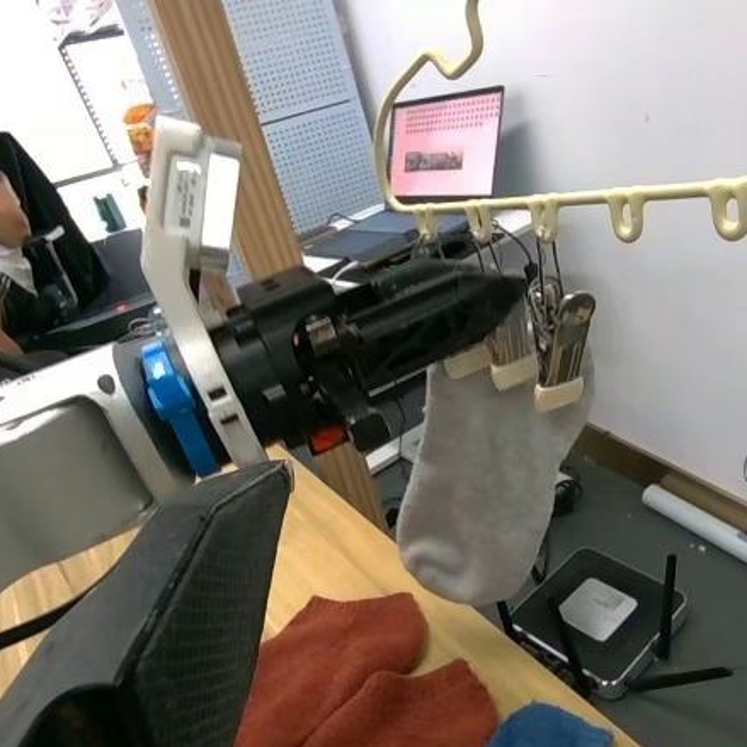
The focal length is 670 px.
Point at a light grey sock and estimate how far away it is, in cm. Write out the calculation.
Position in the image: (482, 489)
Edge pixels: (418, 456), (553, 483)
Size in the image = √((553 - 418)² + (483 - 456)²) = 138 px
Actual size ≈ 7.3 cm
Distance from the camera = focal length × actual size / size in the image = 670 × 7.3 / 138 = 35.4 cm
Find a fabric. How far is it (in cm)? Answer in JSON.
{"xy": [402, 741], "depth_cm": 36.3}
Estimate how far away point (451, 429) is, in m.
0.313
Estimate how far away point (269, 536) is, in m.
0.095
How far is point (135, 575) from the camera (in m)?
0.068
